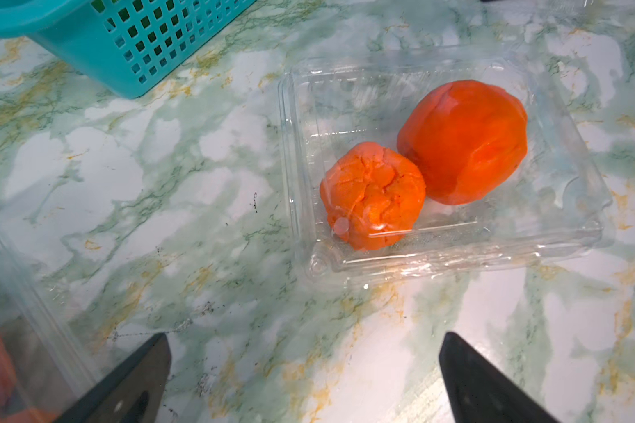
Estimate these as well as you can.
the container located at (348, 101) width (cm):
25.8
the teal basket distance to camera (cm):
17.6
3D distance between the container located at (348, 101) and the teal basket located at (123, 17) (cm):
17.3
